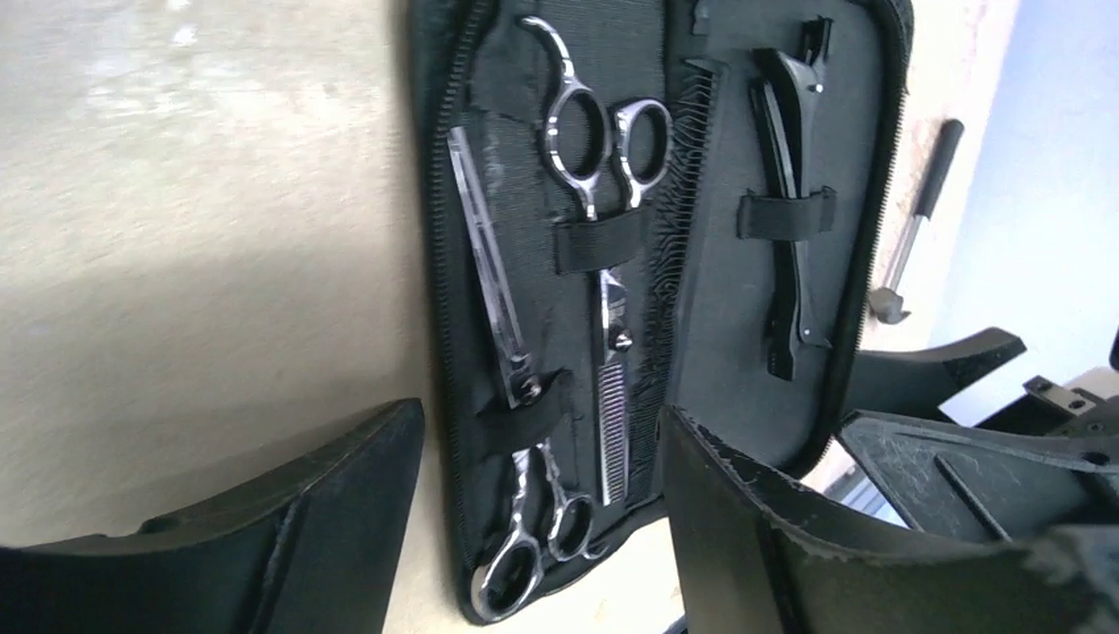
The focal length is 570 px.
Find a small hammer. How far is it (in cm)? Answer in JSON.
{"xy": [883, 297], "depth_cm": 40.4}
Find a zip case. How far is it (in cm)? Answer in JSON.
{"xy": [651, 280], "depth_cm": 19.9}
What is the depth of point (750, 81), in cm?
18.6
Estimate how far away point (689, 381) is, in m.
0.22
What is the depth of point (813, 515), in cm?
7.7
